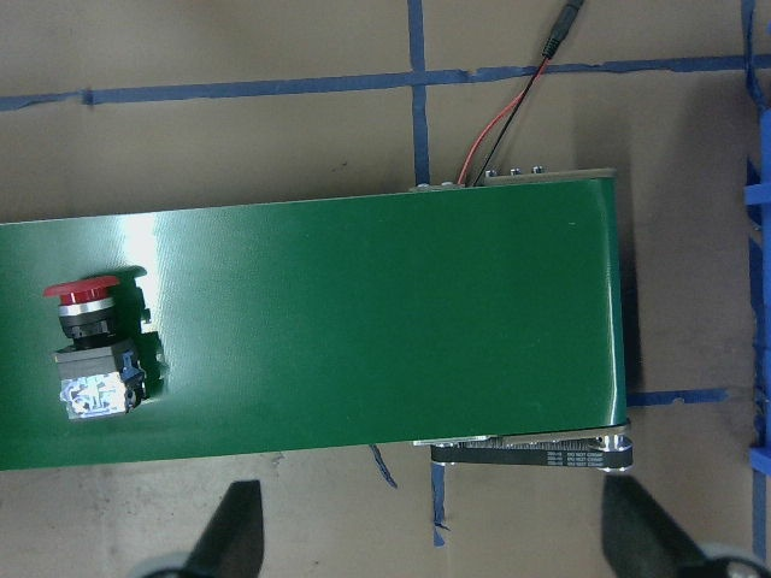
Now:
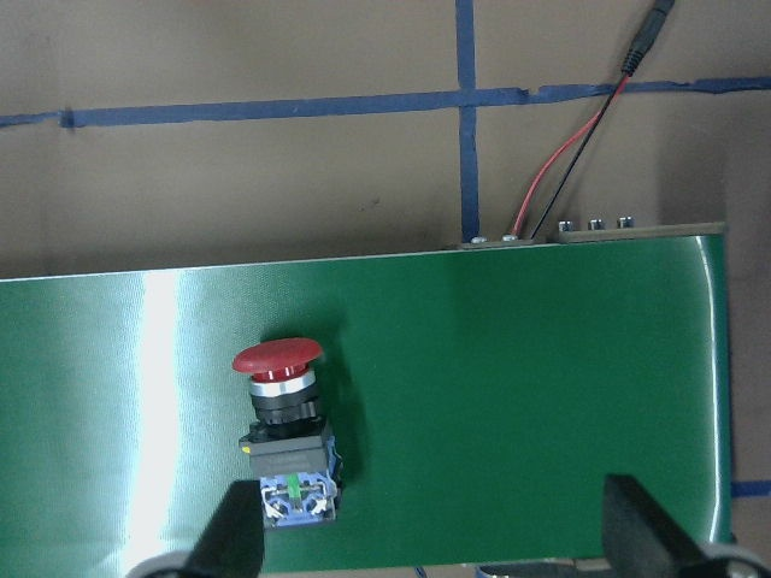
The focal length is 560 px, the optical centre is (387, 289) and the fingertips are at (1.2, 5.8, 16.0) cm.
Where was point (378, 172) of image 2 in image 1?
[346, 139]
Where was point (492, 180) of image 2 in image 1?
[439, 144]
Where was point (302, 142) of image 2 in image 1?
[283, 115]
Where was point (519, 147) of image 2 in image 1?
[461, 118]
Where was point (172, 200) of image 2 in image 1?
[174, 163]
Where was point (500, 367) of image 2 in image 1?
[436, 285]
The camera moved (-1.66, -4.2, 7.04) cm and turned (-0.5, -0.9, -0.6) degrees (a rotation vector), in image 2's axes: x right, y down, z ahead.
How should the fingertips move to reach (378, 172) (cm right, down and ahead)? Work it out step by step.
Match in image 1: (346, 139)
Lens distortion: small
Without the rotation = (346, 139) rotated by (0.5, 0.9, 0.6) degrees = (356, 134)
Parallax in y = 134 - 172 = -38 px
Pixels from centre = 134 - 289 = -155 px
Depth = (focal length · move down - pixels from centre · move ahead) / parallax = (560 · (-4.2) - (-155) · 7.04) / (-38) = (-2352 - (-1091.2)) / (-38) = -1260.8 / (-38) = 33.2 cm
Right of the camera = (x - centre x) · depth / focal length = (378 - 387) · 33.2 / 560 = -0.5 cm
Down from the camera = (y - centre y) · depth / focal length = (172 - 289) · 33.2 / 560 = -6.9 cm
From the fingertips = (right, down, depth) - fingertips = (-0.5, -6.9, 33.2) - (1.2, 5.8, 16.0) = (-1.7, -12.7, 17.2) cm
Is that point where the fingertips would close? no
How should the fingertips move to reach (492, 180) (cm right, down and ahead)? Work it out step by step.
Match in image 1: (439, 144)
Lens distortion: small
Without the rotation = (439, 144) rotated by (0.5, 0.9, 0.6) degrees = (450, 139)
Parallax in x = 450 - 492 = -42 px
Pixels from centre = 450 - 387 = 63 px
Depth = (focal length · move right - pixels from centre · move ahead) / parallax = (560 · (-1.66) - 63 · 7.04) / (-42) = (-929.6 - 443.52) / (-42) = -1373.12 / (-42) = 32.7 cm
Right of the camera = (x - centre x) · depth / focal length = (492 - 387) · 32.7 / 560 = 6.1 cm
Down from the camera = (y - centre y) · depth / focal length = (180 - 289) · 32.7 / 560 = -6.4 cm
From the fingertips = (right, down, depth) - fingertips = (6.1, -6.4, 32.7) - (1.2, 5.8, 16.0) = (4.9, -12.2, 16.7) cm
Is that point where the fingertips would close? no
